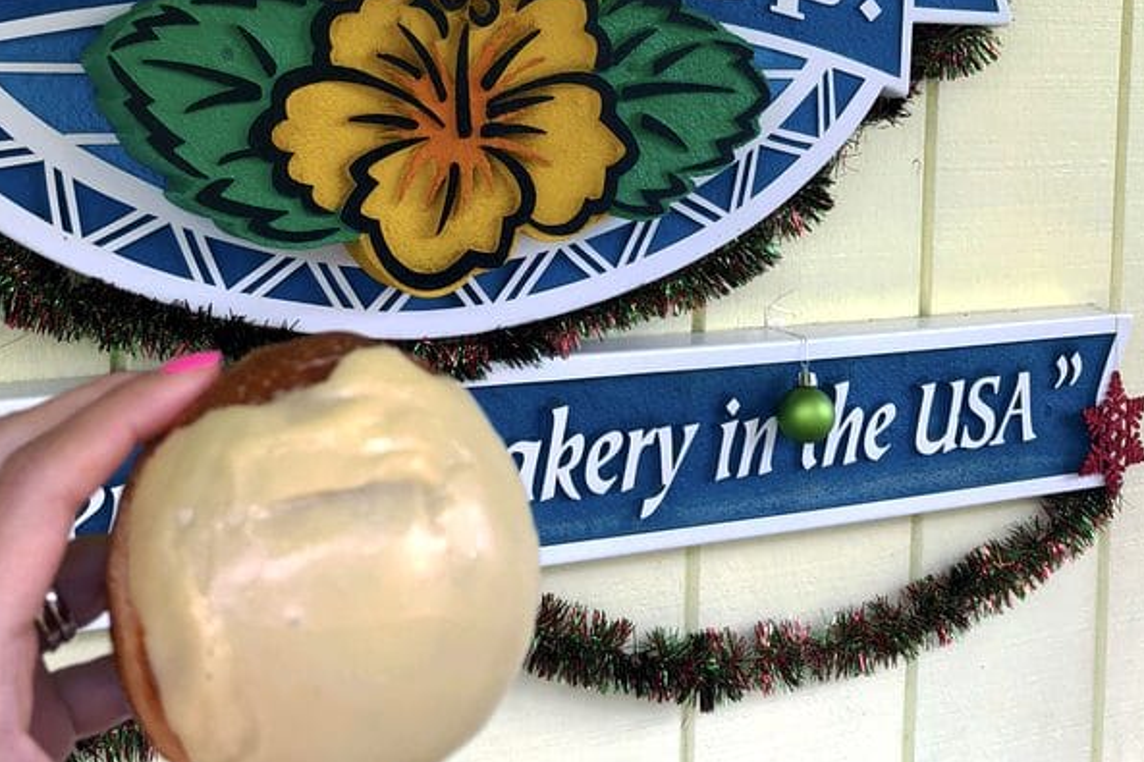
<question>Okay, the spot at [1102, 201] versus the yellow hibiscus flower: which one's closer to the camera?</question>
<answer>The yellow hibiscus flower</answer>
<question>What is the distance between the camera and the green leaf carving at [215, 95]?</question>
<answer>About 5.8 ft</answer>
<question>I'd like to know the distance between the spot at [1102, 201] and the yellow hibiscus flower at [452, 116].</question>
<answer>About 2.7 ft</answer>
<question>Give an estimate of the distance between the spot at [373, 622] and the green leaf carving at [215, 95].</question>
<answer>About 2.1 ft</answer>
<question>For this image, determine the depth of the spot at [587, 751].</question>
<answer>About 6.8 ft</answer>
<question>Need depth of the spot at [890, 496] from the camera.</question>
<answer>About 7.1 ft</answer>
